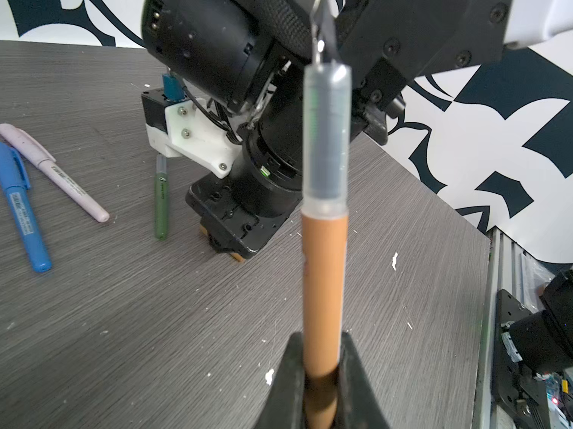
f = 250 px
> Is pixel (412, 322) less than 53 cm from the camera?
Yes
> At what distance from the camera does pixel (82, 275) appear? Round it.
Approximately 23 cm
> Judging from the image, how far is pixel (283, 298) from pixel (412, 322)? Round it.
Approximately 18 cm
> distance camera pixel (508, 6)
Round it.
Approximately 9 cm
